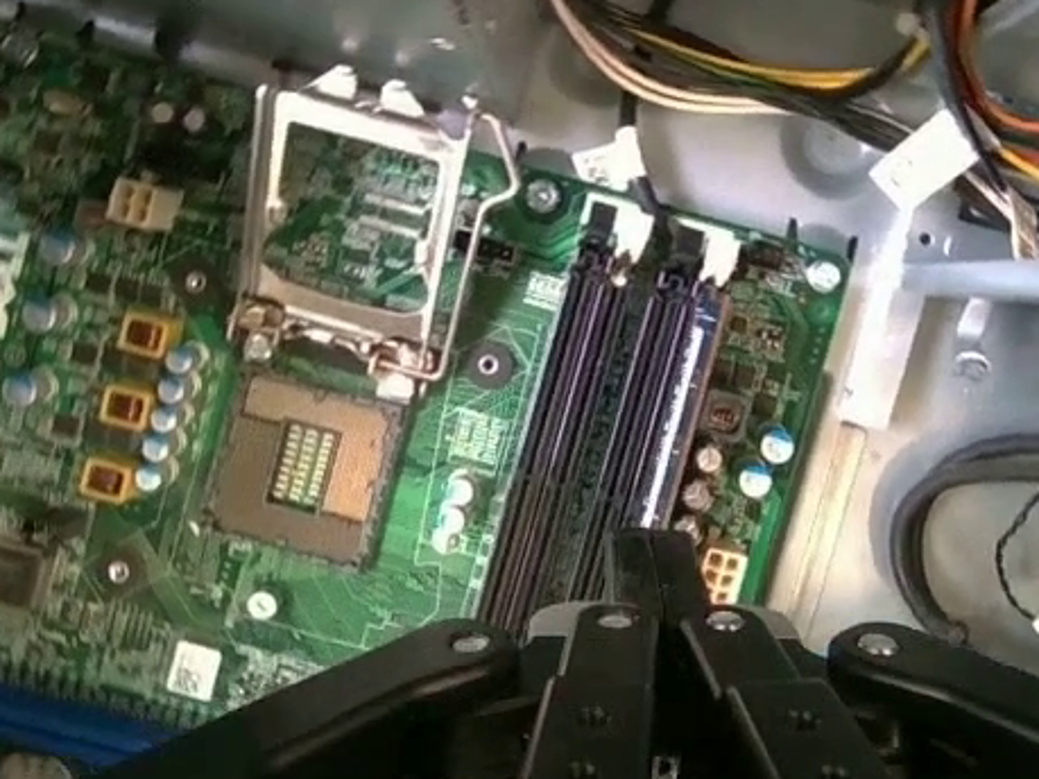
Since the CPU socket won't move, the white latches must go to the left in the image to meet it.
Since the ram won't move, the CPU socket must go to the right in the image to meet it.
Looking at the image, the ram is positioned relative to the white latches in this vertical direction: down.
Vertical direction of the white latches from the CPU socket in the frame: up
